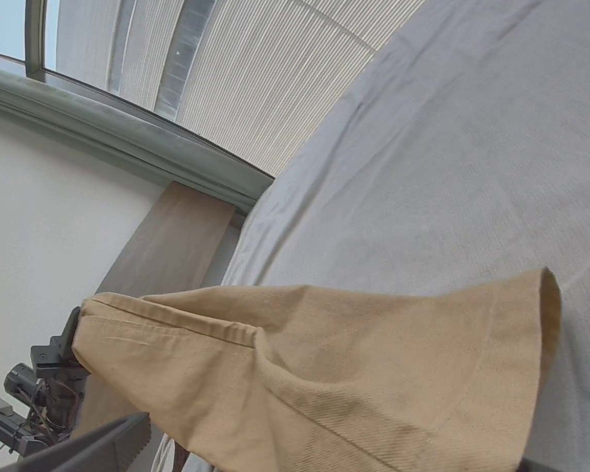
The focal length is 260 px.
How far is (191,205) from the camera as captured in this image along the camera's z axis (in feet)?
4.424

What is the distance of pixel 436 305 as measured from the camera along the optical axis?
182 millimetres

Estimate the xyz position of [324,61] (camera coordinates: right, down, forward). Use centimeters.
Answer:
(12.9, -71.1, 100.7)

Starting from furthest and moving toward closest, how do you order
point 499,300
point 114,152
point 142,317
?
point 114,152 → point 142,317 → point 499,300

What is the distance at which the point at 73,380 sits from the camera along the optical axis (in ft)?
0.833

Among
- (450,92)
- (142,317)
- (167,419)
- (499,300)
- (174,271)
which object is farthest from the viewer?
(174,271)

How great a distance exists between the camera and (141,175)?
1367 millimetres

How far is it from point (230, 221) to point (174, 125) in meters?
0.610

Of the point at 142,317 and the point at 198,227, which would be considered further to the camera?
the point at 198,227

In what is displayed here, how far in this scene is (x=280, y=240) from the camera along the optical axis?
0.635 m

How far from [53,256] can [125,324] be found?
1.139 meters

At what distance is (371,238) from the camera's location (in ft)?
1.021

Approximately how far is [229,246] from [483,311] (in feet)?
4.466

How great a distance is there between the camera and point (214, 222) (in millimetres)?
1354

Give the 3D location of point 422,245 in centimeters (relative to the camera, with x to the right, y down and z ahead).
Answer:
(11.5, 0.6, 23.1)

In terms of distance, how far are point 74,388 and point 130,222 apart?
1119 millimetres

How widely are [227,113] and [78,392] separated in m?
1.273

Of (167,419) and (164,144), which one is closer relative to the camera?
(167,419)

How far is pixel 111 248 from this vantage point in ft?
3.538

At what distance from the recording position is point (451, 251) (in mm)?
198

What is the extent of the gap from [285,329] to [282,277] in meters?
0.272

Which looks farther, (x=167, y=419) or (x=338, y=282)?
(x=338, y=282)

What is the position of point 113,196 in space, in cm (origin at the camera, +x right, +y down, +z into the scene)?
(-94.9, -23.9, 123.1)
